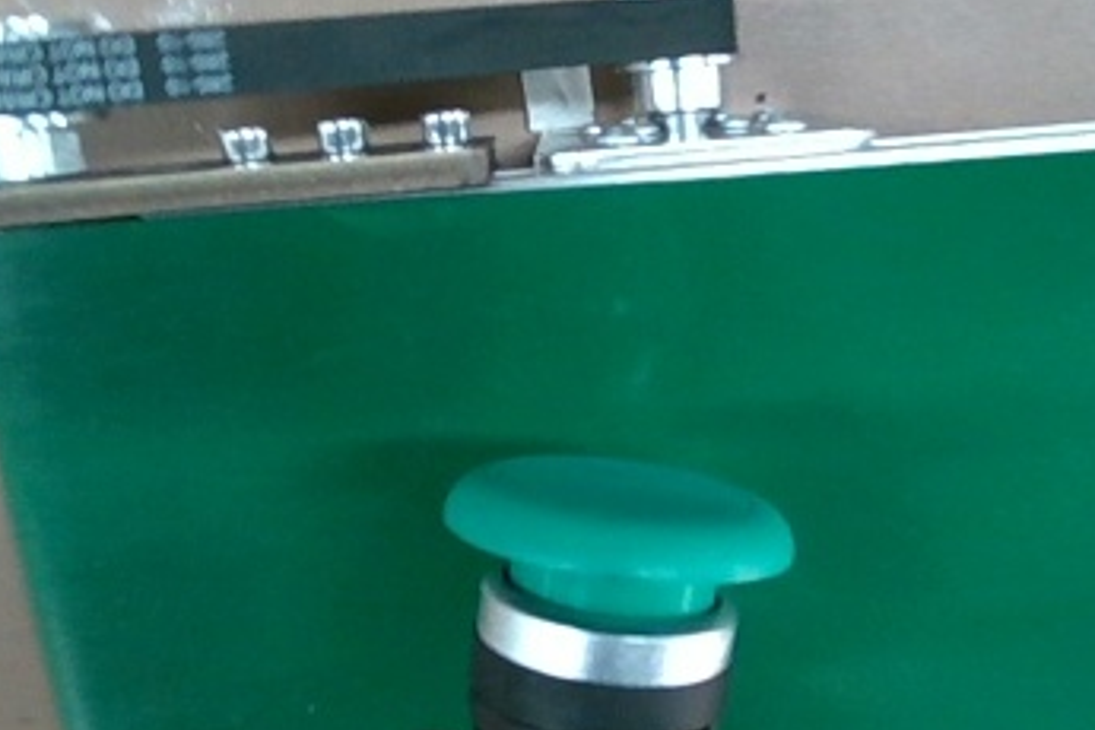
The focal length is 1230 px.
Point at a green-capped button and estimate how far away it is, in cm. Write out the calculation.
Location: (607, 537)
Opposite edges: (453, 532), (793, 551)
Size in pixels = sqrt((793 - 453)**2 + (551 - 532)**2) = 341 px
Physical size ~ 4.1 cm
Depth = focal length * physical size / size in pixels = 1230 * 4.1 / 341 = 14.8 cm
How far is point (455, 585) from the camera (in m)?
0.191
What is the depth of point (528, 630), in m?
0.134
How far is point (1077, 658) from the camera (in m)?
0.201
